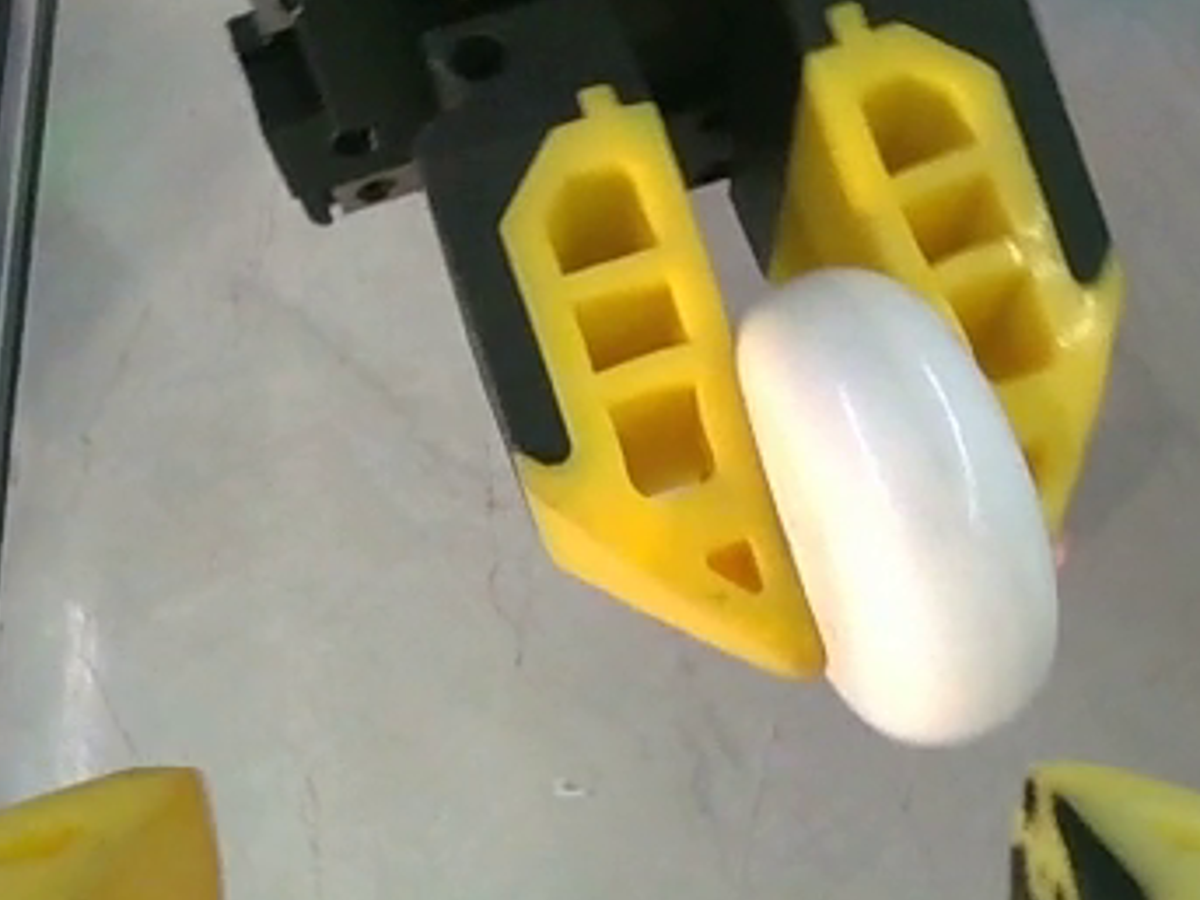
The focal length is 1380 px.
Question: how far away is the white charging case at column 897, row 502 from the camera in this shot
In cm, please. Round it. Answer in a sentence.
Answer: From the lens, the white charging case at column 897, row 502 is about 12 centimetres away.

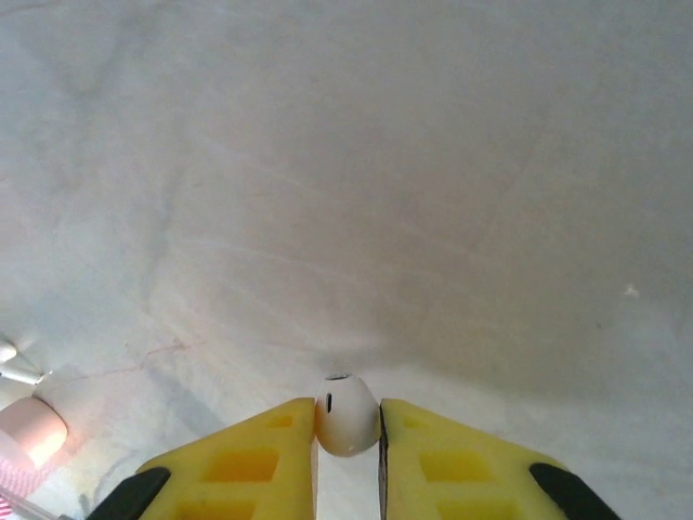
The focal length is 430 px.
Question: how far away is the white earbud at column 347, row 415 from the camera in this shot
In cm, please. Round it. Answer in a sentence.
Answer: From the lens, the white earbud at column 347, row 415 is about 8 centimetres away.

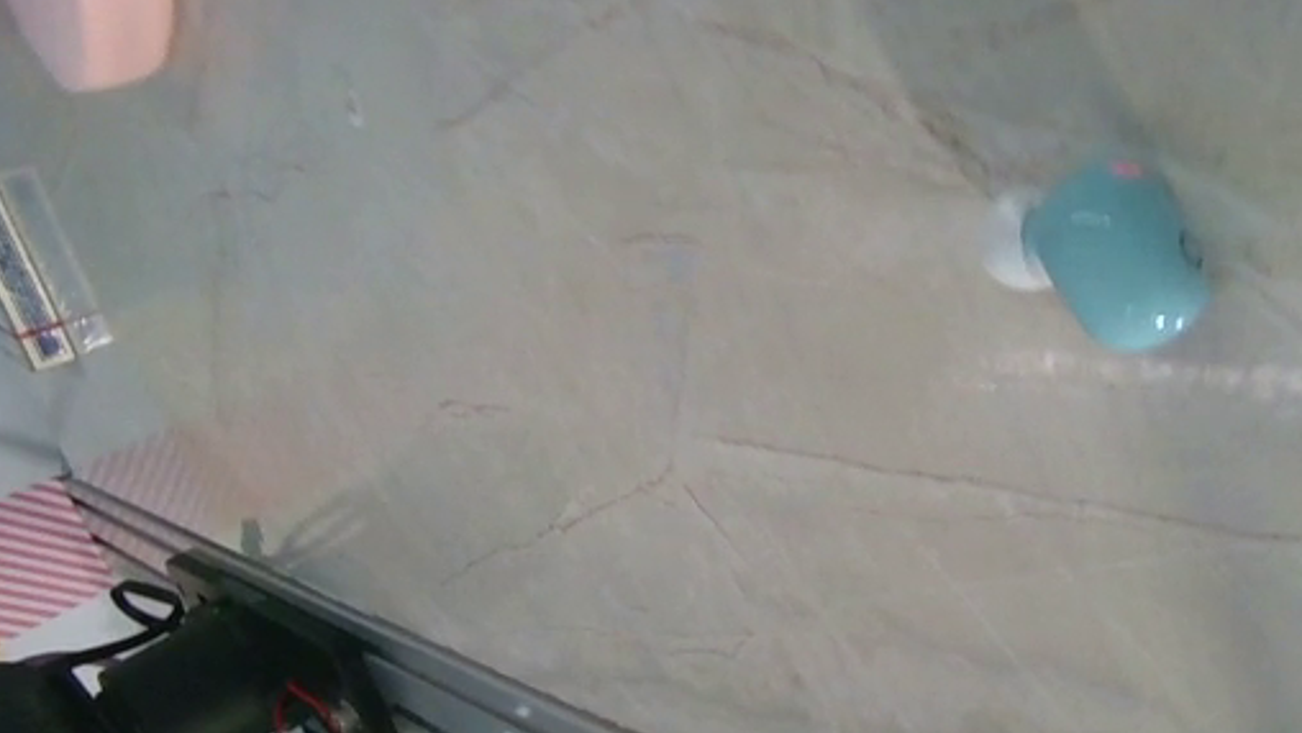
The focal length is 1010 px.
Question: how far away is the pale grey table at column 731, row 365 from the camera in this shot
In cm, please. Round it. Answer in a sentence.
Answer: From the lens, the pale grey table at column 731, row 365 is about 17 centimetres away.

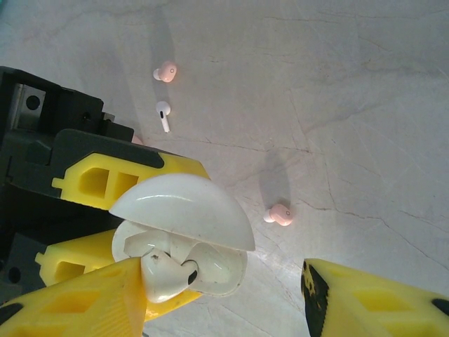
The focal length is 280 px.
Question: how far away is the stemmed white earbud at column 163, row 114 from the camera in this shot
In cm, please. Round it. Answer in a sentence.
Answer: From the lens, the stemmed white earbud at column 163, row 114 is about 29 centimetres away.

